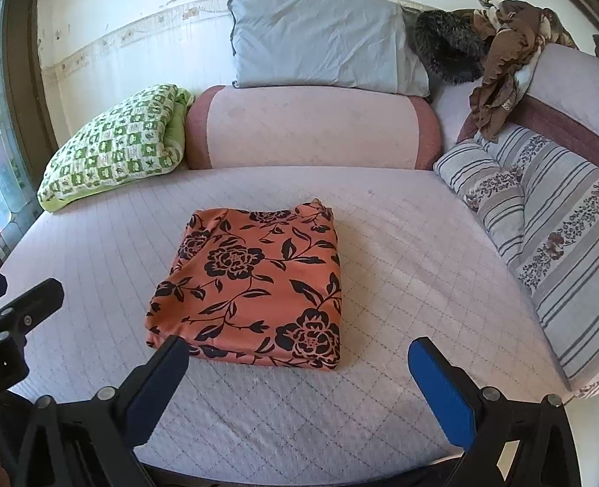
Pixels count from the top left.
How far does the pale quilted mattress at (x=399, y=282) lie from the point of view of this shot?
0.417 m

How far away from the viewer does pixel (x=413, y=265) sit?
0.449 m

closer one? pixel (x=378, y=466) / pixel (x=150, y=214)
Pixel (x=378, y=466)

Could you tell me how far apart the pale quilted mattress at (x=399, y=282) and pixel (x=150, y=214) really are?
0.571 m

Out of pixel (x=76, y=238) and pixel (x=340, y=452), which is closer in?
Pixel (x=340, y=452)

